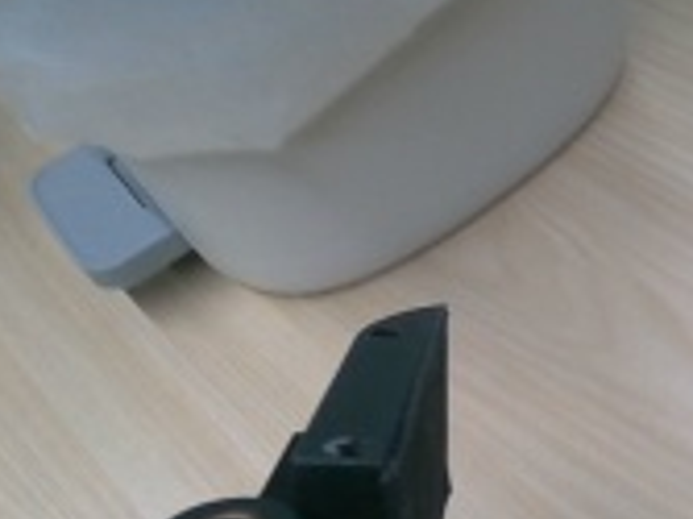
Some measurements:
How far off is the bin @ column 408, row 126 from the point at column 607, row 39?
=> The Euclidean distance from the point at column 607, row 39 to the bin @ column 408, row 126 measures 3.4 in.
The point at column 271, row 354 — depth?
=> The distance from the camera to the point at column 271, row 354 is 11.7 in.
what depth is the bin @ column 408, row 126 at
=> The z-distance from the camera to the bin @ column 408, row 126 is 10.3 in.
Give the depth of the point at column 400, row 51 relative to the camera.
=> The depth of the point at column 400, row 51 is 9.5 in.
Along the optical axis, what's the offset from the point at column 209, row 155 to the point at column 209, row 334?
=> Taking the point at column 209, row 155 as the reference, the point at column 209, row 334 is farther away by 2.5 in.
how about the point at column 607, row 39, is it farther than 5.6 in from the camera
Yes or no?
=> yes
